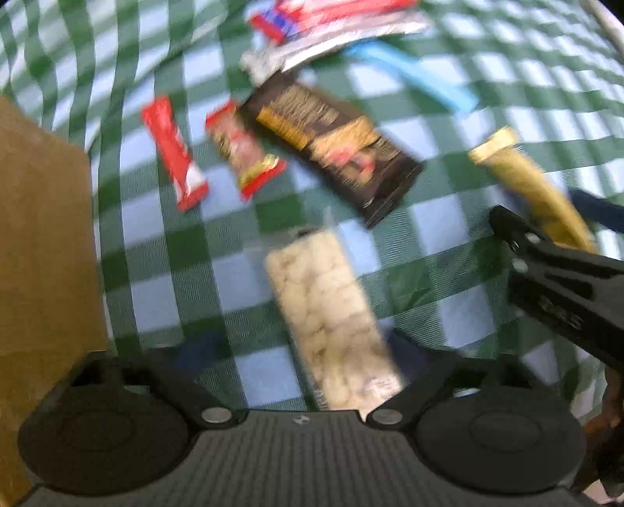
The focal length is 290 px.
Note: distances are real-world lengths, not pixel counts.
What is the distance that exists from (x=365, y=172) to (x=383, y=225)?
0.104 feet

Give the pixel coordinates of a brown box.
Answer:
(43,241)

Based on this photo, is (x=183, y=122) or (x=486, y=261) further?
(x=183, y=122)

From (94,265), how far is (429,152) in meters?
0.25

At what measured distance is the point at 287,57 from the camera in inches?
6.88

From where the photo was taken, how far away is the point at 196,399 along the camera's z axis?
6.4cm

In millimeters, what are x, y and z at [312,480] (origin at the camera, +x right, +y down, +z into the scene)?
(2, 39, 41)

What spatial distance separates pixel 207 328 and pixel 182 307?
0.067 feet

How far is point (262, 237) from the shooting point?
0.17 meters

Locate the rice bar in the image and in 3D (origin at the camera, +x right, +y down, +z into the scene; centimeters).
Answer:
(332, 316), at (1.3, 2.6, 13.2)

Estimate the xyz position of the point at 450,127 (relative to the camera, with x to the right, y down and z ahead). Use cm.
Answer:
(10.1, -9.1, 16.6)

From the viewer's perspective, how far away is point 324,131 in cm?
15.7

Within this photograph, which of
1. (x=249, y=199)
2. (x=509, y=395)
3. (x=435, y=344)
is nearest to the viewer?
(x=509, y=395)

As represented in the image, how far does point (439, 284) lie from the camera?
0.15 metres

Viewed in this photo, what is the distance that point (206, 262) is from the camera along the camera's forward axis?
0.17 meters

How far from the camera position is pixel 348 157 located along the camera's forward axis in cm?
15.4

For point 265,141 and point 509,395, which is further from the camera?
point 265,141

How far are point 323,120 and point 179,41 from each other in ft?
0.55

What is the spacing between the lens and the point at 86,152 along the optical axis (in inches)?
7.37
